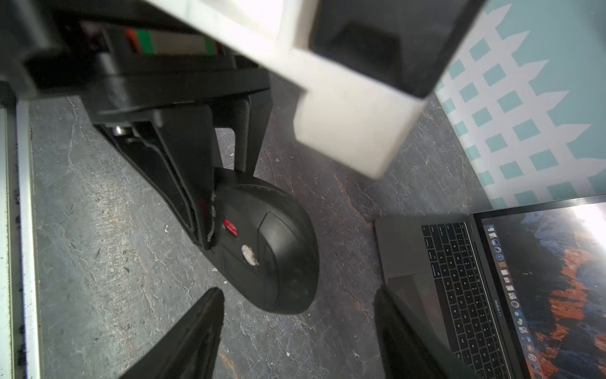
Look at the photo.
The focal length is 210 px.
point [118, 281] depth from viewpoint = 23 centimetres.
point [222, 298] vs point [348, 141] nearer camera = Point [348, 141].
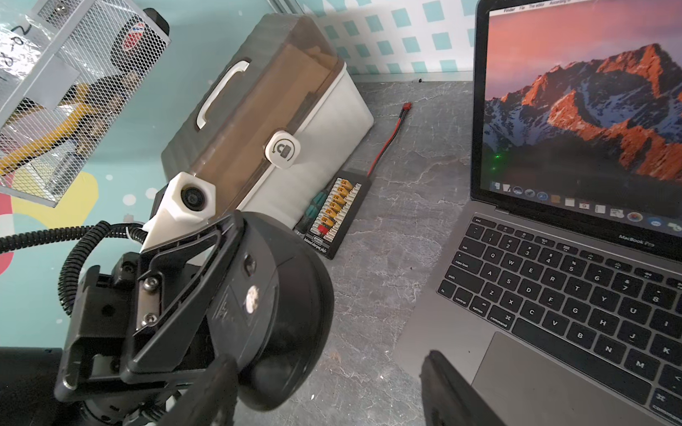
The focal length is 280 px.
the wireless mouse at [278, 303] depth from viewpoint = 9 centimetres.
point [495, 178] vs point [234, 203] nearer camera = Point [495, 178].
